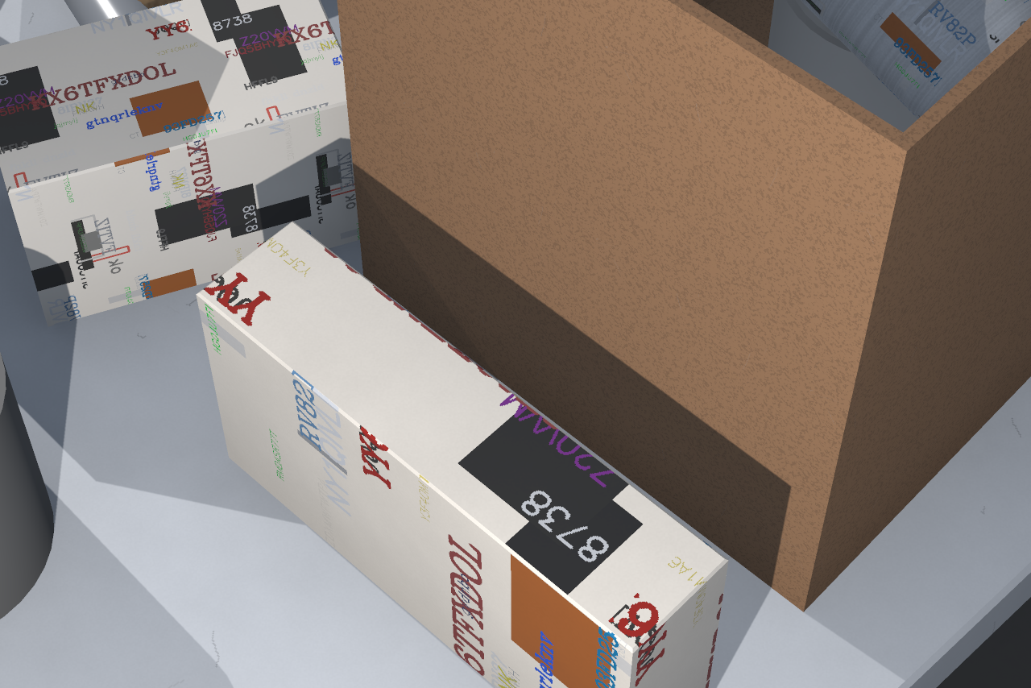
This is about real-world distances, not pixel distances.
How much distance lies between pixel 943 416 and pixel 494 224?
154mm

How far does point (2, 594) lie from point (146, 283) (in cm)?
13.0

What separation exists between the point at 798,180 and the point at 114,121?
266 mm

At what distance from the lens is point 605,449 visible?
27.42 inches

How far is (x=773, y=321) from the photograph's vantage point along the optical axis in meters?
0.575

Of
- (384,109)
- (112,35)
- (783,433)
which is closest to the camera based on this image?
(783,433)

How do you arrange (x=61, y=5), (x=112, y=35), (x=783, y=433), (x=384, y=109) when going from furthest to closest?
(x=61, y=5) > (x=112, y=35) > (x=384, y=109) > (x=783, y=433)

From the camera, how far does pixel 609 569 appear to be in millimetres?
572

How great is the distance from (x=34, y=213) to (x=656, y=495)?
0.225 m

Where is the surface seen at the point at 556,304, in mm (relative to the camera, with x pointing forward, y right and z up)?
(658, 13, 13)

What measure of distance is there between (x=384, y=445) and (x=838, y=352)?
131mm

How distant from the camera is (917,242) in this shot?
0.537m

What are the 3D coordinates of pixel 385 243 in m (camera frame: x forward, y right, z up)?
(0.719, -0.045, 0.034)

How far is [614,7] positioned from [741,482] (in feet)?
0.568

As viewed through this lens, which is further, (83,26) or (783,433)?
(83,26)

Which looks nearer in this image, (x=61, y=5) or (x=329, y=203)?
(x=329, y=203)

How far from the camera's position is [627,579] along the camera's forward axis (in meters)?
0.570

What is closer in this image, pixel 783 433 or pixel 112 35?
pixel 783 433

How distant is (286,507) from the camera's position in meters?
0.691

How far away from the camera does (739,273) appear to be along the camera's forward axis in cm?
57.3

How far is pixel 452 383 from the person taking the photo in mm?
609

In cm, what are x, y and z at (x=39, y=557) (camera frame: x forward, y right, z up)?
(67.0, -15.3, -6.8)

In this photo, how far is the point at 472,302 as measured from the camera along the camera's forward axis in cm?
69.9
